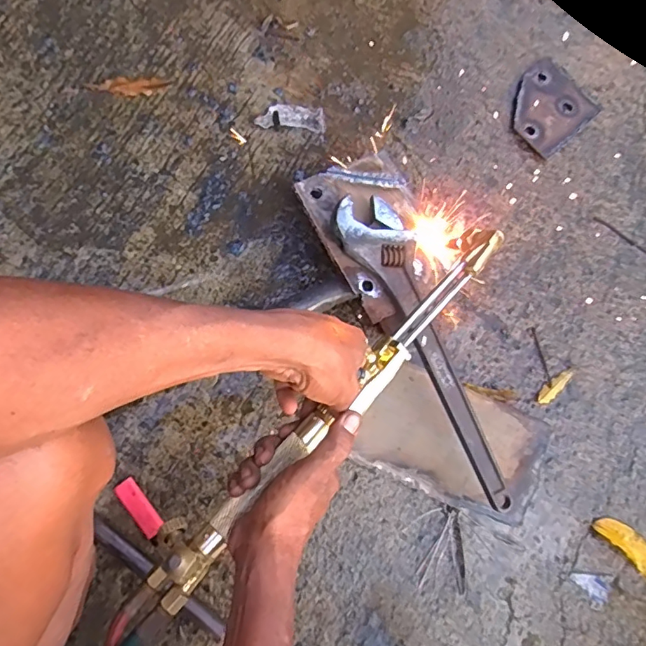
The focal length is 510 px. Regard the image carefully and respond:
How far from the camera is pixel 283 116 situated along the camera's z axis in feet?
2.197

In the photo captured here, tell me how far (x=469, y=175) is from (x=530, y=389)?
0.958 ft

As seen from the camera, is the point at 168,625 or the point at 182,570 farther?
the point at 168,625

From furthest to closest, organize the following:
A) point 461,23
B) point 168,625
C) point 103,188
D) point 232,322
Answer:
1. point 461,23
2. point 103,188
3. point 168,625
4. point 232,322

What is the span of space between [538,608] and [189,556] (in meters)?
0.411

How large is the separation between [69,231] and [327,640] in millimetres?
552

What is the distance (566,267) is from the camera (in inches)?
26.20

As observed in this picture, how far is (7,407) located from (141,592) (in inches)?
10.51

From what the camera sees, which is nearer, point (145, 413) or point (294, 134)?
point (145, 413)

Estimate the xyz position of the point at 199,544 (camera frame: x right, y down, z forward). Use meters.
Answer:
(-0.102, 0.184, 0.423)

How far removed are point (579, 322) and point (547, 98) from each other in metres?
0.314

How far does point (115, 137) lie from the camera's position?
65.0cm

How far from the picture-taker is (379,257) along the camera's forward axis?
0.562 metres

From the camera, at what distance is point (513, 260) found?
66.3cm

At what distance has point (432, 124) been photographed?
691mm

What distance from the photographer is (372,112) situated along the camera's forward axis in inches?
27.09

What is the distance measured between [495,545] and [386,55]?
0.648 metres

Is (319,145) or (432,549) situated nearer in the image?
(432,549)

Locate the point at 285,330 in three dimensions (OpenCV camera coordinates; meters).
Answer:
(-0.025, 0.005, 0.333)

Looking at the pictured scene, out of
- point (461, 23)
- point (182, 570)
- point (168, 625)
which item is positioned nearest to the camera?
point (182, 570)

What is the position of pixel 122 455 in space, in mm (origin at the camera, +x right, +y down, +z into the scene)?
(-224, 148, 568)

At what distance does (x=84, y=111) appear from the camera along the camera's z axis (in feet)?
2.133

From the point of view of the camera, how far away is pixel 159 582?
1.370 feet
